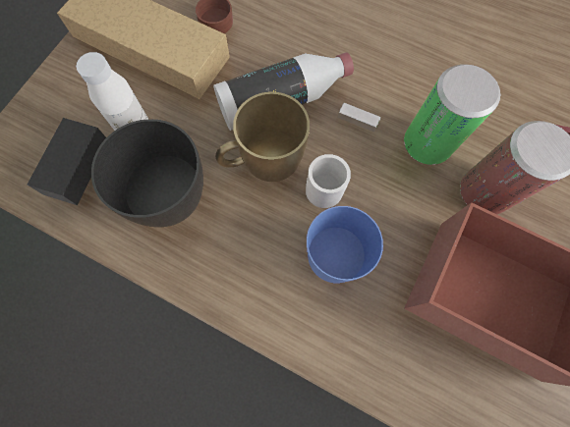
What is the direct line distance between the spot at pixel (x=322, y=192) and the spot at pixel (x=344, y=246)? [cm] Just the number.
7.5

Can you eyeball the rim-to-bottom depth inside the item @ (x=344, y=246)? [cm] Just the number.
6.1

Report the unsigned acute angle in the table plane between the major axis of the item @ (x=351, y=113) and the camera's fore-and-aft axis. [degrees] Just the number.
69

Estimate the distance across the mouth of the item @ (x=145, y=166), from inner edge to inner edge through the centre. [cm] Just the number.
11.5

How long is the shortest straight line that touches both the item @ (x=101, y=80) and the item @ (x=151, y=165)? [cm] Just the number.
1.0

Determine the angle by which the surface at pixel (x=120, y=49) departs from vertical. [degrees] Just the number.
1

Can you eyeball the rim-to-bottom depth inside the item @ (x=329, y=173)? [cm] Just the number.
4.8

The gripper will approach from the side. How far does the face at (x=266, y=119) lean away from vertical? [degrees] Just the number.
6

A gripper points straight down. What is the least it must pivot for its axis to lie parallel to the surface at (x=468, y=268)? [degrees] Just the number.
90

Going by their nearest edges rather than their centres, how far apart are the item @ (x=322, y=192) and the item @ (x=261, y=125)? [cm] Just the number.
1.6

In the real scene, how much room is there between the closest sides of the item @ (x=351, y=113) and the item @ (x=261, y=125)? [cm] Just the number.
6.7

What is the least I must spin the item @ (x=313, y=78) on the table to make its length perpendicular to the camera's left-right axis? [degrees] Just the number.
64

